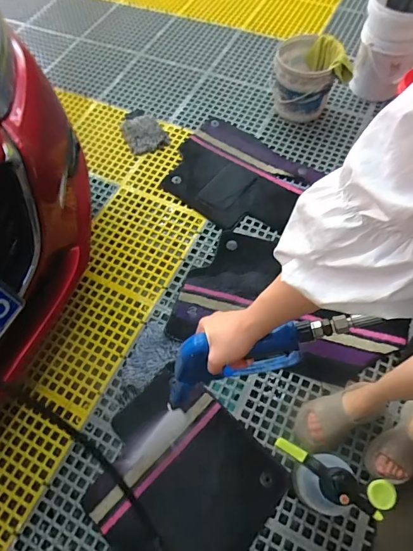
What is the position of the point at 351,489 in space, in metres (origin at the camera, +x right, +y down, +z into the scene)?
(0.282, 0.417, 0.709)

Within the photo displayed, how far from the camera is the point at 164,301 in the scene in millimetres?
1197

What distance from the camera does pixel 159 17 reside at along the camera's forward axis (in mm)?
1642

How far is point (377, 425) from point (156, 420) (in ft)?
2.00

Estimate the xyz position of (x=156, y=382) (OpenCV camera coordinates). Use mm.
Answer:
(-144, 310, 1055)

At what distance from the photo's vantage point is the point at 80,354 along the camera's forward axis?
3.646ft

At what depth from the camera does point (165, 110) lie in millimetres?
1507

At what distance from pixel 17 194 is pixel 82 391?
0.60m

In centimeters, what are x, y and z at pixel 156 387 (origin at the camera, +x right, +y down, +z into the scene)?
(-14.4, 32.5, 105.0)

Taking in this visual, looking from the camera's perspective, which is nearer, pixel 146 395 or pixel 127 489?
pixel 127 489

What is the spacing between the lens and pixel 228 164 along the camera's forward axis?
1.42 meters

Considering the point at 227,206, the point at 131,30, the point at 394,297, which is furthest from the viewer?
the point at 131,30

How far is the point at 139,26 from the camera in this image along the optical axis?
5.377 ft

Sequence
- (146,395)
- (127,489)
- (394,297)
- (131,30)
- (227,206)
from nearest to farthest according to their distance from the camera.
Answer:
(394,297) → (127,489) → (146,395) → (227,206) → (131,30)

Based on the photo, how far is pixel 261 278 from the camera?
1.18 m

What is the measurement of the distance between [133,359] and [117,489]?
0.34m

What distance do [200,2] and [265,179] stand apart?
986 mm

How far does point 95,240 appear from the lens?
128.8 cm

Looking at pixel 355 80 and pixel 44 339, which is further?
pixel 355 80

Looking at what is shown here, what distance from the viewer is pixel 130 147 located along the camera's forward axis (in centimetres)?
143.3

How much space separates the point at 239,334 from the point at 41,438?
83.4cm

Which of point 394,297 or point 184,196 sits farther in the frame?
point 184,196
